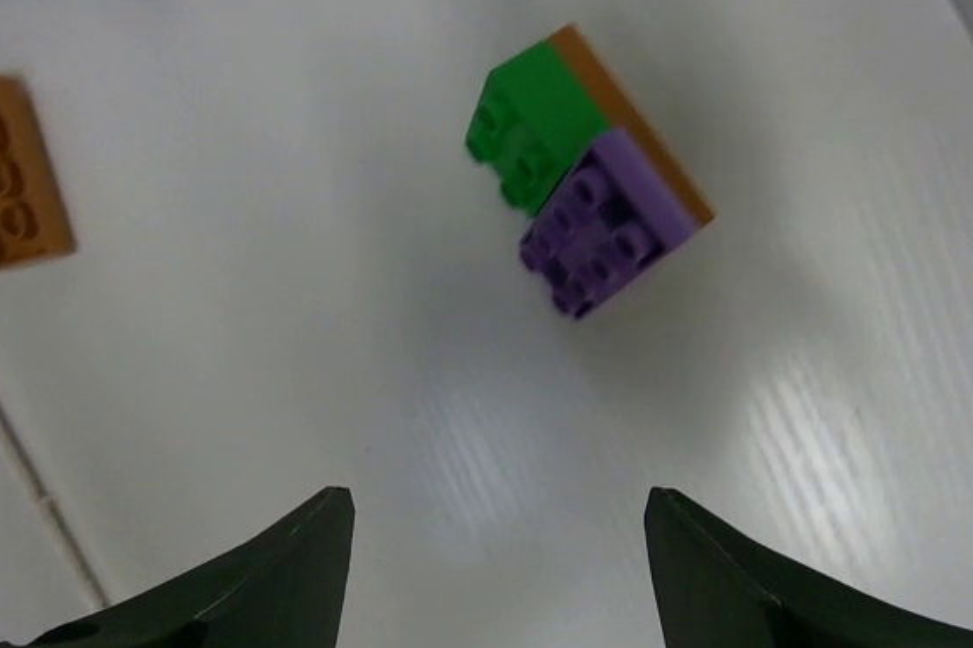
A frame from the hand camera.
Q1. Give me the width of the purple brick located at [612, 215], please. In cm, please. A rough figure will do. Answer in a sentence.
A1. I'd put it at 3 cm.

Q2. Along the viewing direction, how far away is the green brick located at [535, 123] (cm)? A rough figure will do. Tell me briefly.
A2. 17 cm or so.

